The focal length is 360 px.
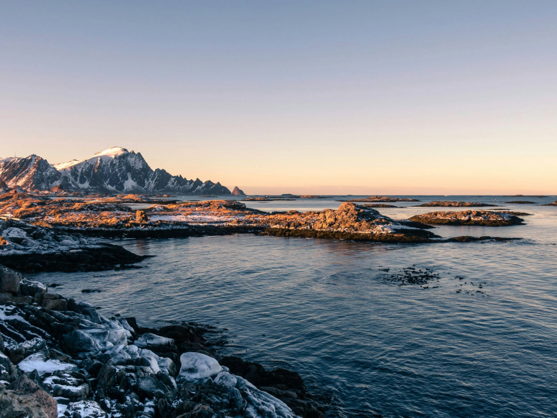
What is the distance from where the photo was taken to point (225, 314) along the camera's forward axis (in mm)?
24384

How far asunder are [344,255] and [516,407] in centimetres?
3544

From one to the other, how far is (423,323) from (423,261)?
23858 millimetres

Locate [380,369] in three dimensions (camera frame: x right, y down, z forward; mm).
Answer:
(4555, 7226, 16386)

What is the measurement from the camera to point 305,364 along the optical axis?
17093 mm

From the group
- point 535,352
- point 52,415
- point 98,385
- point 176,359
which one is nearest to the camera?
point 52,415

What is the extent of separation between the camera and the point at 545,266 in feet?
132

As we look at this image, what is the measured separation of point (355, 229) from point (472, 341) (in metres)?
51.9

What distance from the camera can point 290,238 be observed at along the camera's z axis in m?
67.5

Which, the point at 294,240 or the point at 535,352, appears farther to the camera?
the point at 294,240

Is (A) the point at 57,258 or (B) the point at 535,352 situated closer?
(B) the point at 535,352

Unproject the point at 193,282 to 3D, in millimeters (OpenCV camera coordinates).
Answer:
(-7889, 6808, 33387)

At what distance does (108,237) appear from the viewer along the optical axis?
6552cm

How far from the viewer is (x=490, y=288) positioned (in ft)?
101

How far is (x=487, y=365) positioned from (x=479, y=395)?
291 cm

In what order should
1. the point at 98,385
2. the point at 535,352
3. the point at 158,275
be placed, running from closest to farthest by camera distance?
the point at 98,385, the point at 535,352, the point at 158,275

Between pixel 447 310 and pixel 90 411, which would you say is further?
pixel 447 310

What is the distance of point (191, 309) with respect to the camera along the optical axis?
83.6ft

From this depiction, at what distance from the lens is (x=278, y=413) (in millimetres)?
11914

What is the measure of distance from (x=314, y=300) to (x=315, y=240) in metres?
37.8

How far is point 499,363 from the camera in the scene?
663 inches

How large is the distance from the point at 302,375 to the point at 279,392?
2.63 m

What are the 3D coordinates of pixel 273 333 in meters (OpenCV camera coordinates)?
(-0.33, 7.20, 20.97)
